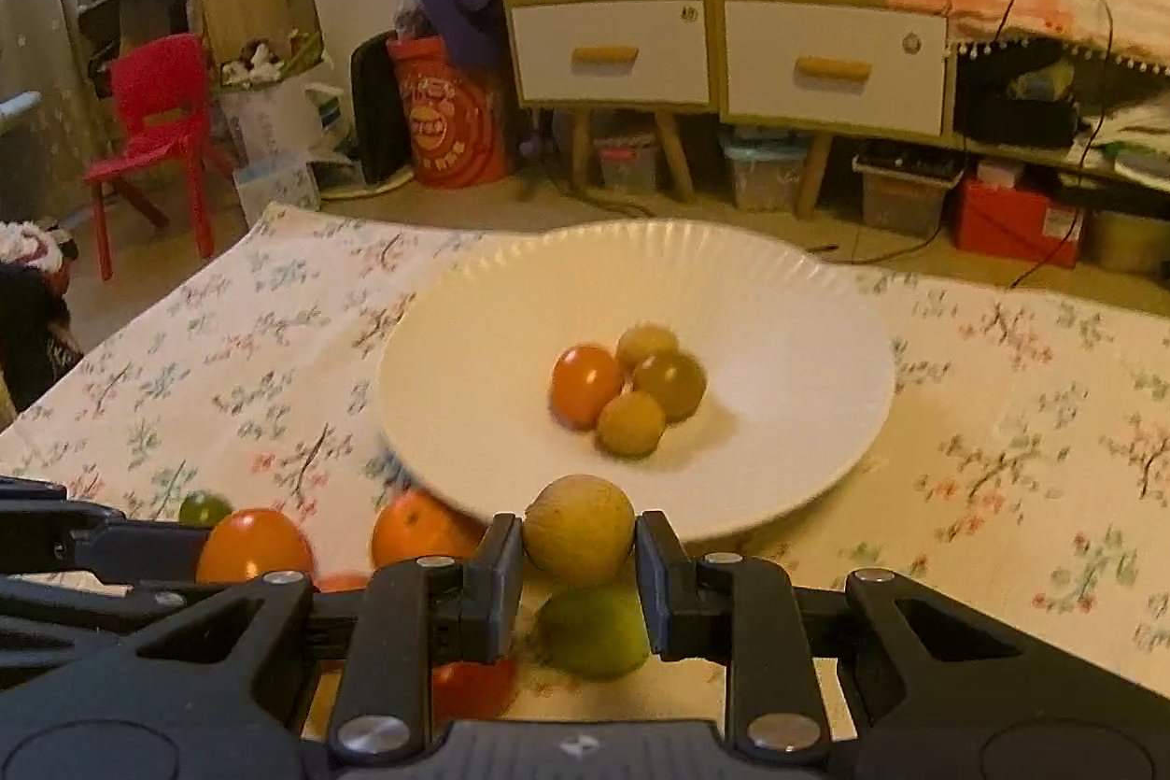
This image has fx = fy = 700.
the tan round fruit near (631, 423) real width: 0.025 m
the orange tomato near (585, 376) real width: 0.027 m
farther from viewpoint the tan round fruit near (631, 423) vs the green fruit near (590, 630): the tan round fruit
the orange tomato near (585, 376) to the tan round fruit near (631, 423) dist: 0.030 m
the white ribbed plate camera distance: 0.290 m
